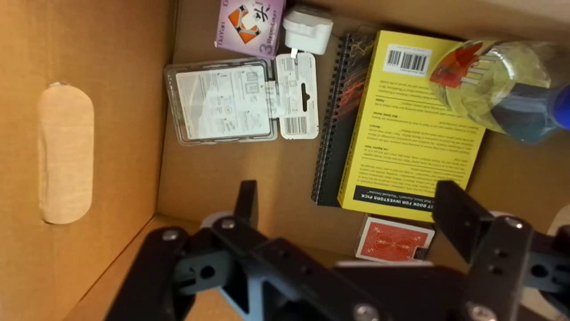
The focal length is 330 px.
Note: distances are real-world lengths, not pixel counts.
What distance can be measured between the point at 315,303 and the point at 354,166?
0.325 meters

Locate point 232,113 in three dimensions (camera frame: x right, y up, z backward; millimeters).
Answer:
(-66, 58, -390)

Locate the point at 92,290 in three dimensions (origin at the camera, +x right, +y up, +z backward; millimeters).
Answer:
(-189, -126, -318)

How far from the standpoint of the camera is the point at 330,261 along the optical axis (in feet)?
1.484

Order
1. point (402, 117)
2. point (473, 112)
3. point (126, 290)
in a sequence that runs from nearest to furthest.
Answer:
1. point (126, 290)
2. point (473, 112)
3. point (402, 117)

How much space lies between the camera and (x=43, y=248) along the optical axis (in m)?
0.237

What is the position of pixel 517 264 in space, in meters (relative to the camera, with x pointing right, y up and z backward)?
(0.062, -0.028, -0.088)

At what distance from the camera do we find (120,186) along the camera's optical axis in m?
0.336

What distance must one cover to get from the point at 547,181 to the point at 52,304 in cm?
42.0

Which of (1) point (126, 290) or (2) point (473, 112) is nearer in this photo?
(1) point (126, 290)

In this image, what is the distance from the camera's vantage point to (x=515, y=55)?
0.772 ft

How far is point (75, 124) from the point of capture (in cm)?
22.3

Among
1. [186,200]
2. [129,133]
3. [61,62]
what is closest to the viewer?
[61,62]

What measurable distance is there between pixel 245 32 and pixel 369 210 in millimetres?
250

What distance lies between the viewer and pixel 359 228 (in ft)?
1.500

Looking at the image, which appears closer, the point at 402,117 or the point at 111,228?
the point at 111,228

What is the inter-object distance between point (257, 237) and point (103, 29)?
0.233 meters

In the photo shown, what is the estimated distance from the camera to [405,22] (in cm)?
32.7

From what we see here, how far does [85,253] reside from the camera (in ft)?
0.972

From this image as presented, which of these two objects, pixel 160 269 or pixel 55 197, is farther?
pixel 55 197

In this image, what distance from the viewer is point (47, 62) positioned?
0.660 feet

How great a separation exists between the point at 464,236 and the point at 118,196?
12.57 inches

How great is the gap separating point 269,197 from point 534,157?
0.297 m
